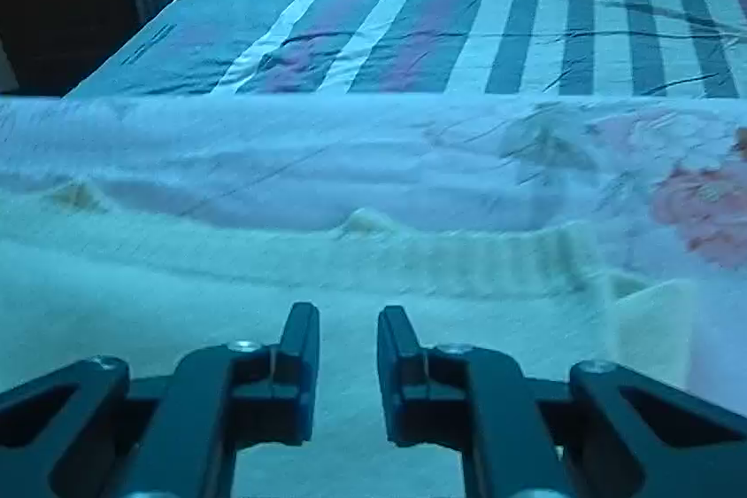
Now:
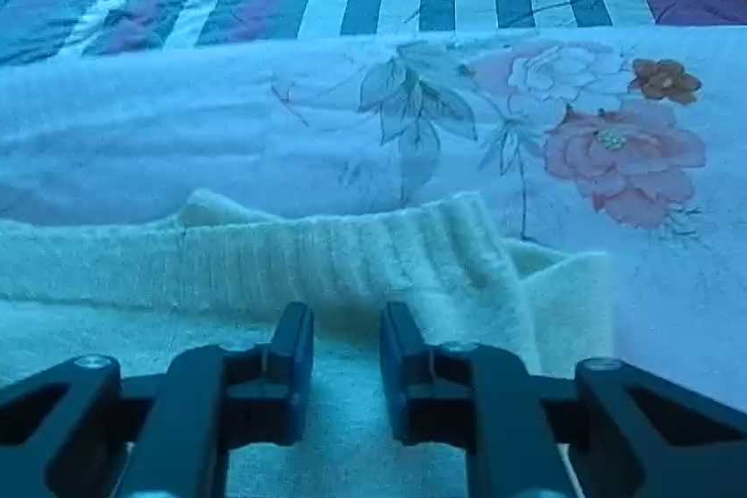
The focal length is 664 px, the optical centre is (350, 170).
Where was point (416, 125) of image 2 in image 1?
[547, 171]
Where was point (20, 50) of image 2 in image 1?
[176, 84]
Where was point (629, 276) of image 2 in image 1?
[712, 305]
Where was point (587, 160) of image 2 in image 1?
[687, 209]
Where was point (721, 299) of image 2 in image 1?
out of view
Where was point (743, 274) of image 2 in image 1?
out of view
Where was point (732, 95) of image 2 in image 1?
out of view
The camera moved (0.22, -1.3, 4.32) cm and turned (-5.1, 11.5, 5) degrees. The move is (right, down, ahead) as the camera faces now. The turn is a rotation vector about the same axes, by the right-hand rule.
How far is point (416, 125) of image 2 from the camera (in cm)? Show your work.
Same point in image 1: (547, 171)
Lens distortion: small
With the camera's turn undone = (547, 171) rotated by (5.1, -11.5, -5) degrees = (406, 102)
Disparity in y = 102 - 125 = -23 px
Pixels from centre = 102 - 170 = -68 px
Depth = (focal length × move down - pixels from centre × move ahead) / disparity = (664 × (-1.3) - (-68) × 4.32) / (-23) = (-863.2 - (-293.76)) / (-23) = -569.44 / (-23) = 24.8 cm
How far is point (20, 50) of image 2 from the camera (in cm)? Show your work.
Same point in image 1: (176, 84)
Lens distortion: too large to triangulate
Estimated depth ≈ 96.0 cm
